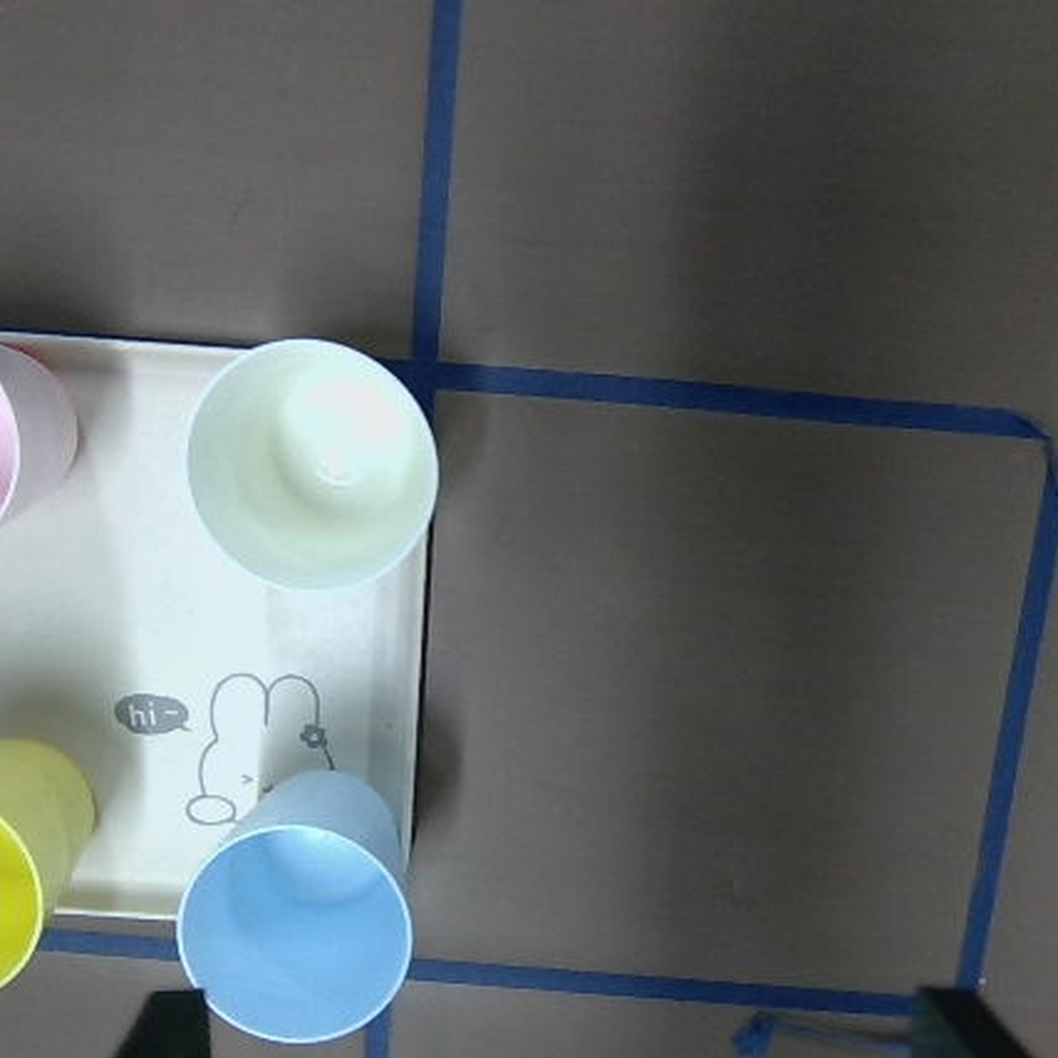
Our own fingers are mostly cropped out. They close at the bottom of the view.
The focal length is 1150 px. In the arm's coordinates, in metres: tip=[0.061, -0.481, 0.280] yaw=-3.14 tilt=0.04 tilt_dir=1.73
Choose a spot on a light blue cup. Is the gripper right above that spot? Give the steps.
Light blue cup: at (296, 940)
Going straight down, the gripper lands at: (514, 634)
Offset right in the picture ≈ -0.084 m
Offset up in the picture ≈ -0.110 m
Picture right, in the arm's axes = (cos(yaw), sin(yaw)) = (cos(-3.14), sin(-3.14)) = (-1.000, -0.002)
Picture up, in the arm's axes = (-sin(yaw), cos(yaw)) = (0.002, -1.000)
Move = offset right × picture right + offset up × picture up = -0.084 × (-1.000, -0.002) + (-0.110) × (0.002, -1.000) = (0.084, 0.110) m
Goal = tip + move = (0.061, -0.481) + (0.084, 0.110) = (0.145, -0.371) m
Length of the move = √(0.084² + 0.110²) = 0.138 m
Lined up (within 0.02 m)? 0.138 ≥ 0.02, so no
